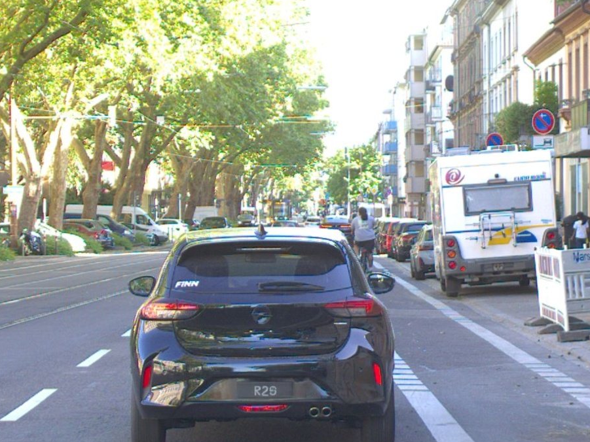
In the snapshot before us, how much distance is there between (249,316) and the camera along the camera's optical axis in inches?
535

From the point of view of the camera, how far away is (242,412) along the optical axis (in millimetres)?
13513

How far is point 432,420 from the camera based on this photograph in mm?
16794

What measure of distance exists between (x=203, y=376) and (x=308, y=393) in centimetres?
64

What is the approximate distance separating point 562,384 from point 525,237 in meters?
22.8

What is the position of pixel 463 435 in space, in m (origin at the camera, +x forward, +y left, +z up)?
(15.77, -1.19, -1.50)

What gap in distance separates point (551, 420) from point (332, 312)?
12.6 ft

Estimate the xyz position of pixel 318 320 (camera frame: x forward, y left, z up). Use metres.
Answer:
(13.63, -0.14, -0.60)

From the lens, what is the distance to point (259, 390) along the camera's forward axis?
13.5m

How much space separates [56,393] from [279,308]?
20.0 ft

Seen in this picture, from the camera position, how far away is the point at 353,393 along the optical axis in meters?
13.5

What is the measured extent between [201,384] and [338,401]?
0.85 meters

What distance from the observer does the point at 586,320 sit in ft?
90.8

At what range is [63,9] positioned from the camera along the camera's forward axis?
7428 cm

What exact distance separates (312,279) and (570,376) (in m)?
8.25

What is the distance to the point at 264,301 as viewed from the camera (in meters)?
13.6

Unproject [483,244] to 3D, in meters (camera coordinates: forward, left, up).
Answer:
(43.72, -3.68, -0.45)

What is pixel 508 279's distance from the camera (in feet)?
144
